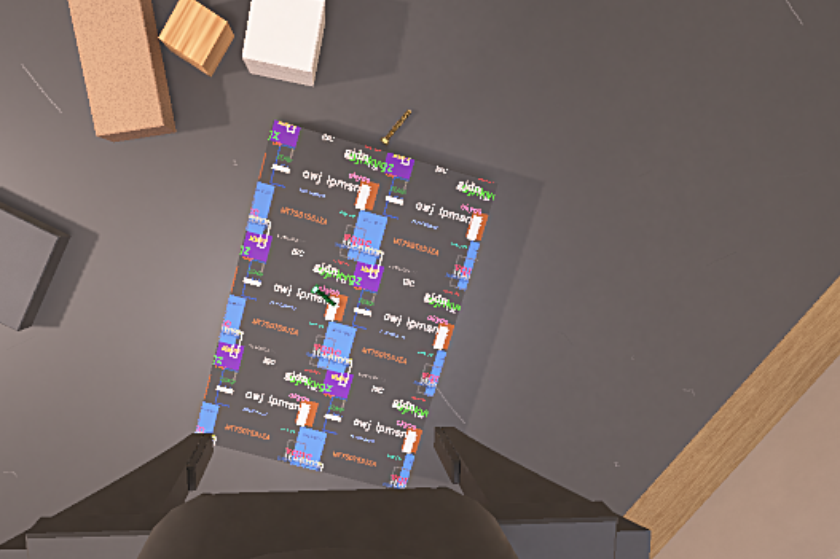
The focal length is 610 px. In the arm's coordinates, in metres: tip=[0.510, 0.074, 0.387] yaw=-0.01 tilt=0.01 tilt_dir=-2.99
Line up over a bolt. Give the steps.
Bolt: pixel (322, 295)
Spot straight below the gripper: (325, 293)
Offset right in the picture ~ -0.002 m
Offset up in the picture ~ -0.001 m
Picture right, in the arm's axes = (cos(yaw), sin(yaw)) = (cos(-0.01), sin(-0.01)) = (1.000, -0.010)
Picture up, in the arm's axes = (-sin(yaw), cos(yaw)) = (0.010, 1.000)
Move = offset right * picture right + offset up * picture up = -0.002 * (1.000, -0.010) + (-0.001) * (0.010, 1.000) = (-0.002, -0.001) m
Goal = tip + move = (0.510, 0.074) + (-0.002, -0.001) = (0.508, 0.073) m
Length of the move = sqrt((-0.002)**2 + (-0.001)**2) = 0.002 m
Lined up before the move (within 0.02 m)? 0.002 < 0.02, so yes
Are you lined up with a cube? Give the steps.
Cube: pixel (284, 34)
Spot straight below the gripper: (325, 293)
Offset right in the picture ~ -0.025 m
Offset up in the picture ~ 0.171 m
Picture right, in the arm's axes = (cos(yaw), sin(yaw)) = (cos(-0.01), sin(-0.01)) = (1.000, -0.010)
Picture up, in the arm's axes = (-sin(yaw), cos(yaw)) = (0.010, 1.000)
Move = offset right * picture right + offset up * picture up = -0.025 * (1.000, -0.010) + 0.171 * (0.010, 1.000) = (-0.023, 0.171) m
Goal = tip + move = (0.510, 0.074) + (-0.023, 0.171) = (0.487, 0.245) m
Length of the move = sqrt((-0.023)**2 + 0.171**2) = 0.173 m
Lined up (within 0.02 m)? 0.173 >= 0.02, so no
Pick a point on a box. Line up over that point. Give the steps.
Box: pixel (121, 59)
Spot straight below the gripper: (325, 293)
Offset right in the picture ~ -0.133 m
Offset up in the picture ~ 0.158 m
Picture right, in the arm's axes = (cos(yaw), sin(yaw)) = (cos(-0.01), sin(-0.01)) = (1.000, -0.010)
Picture up, in the arm's axes = (-sin(yaw), cos(yaw)) = (0.010, 1.000)
Move = offset right * picture right + offset up * picture up = -0.133 * (1.000, -0.010) + 0.158 * (0.010, 1.000) = (-0.131, 0.159) m
Goal = tip + move = (0.510, 0.074) + (-0.131, 0.159) = (0.379, 0.233) m
Length of the move = sqrt((-0.131)**2 + 0.159**2) = 0.206 m
Lined up before the move (within 0.02 m)? 0.206 >= 0.02, so no
